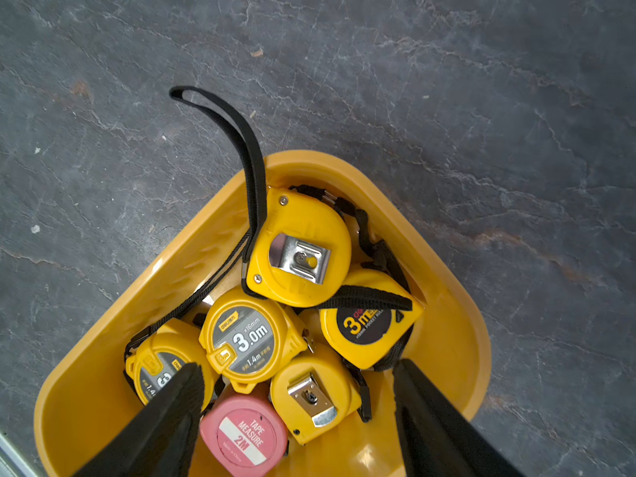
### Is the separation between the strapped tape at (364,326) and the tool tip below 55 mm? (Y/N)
N

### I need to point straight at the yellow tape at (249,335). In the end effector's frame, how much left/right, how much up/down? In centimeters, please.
left 3 cm, down 4 cm

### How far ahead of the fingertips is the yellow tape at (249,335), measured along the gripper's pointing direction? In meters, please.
0.06 m

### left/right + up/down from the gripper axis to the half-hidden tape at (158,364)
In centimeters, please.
left 9 cm, down 7 cm

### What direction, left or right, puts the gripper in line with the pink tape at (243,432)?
left

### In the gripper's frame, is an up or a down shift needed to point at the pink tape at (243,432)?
down

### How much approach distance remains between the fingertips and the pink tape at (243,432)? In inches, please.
2 in

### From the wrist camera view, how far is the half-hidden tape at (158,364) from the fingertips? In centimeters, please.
13 cm

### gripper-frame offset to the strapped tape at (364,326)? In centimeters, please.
right 4 cm, down 4 cm, forward 7 cm

